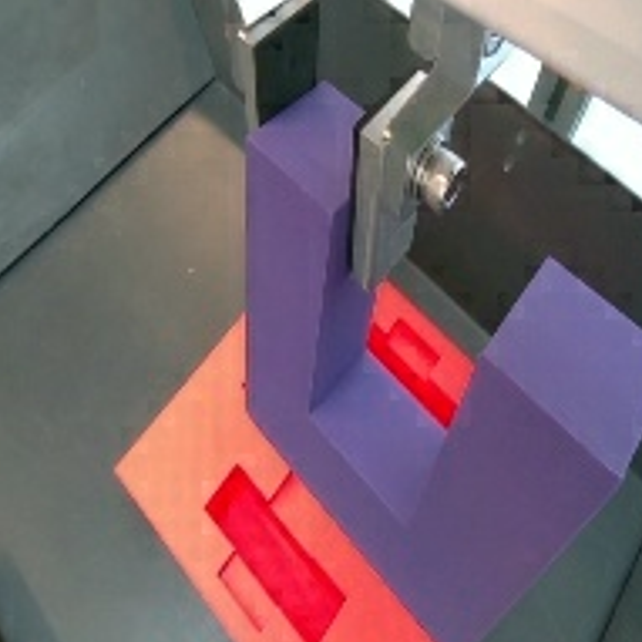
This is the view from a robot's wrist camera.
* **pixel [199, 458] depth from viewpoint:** 38 cm
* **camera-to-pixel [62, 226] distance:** 51 cm
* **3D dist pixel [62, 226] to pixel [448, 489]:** 48 cm
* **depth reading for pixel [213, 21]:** 56 cm
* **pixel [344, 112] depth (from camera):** 14 cm
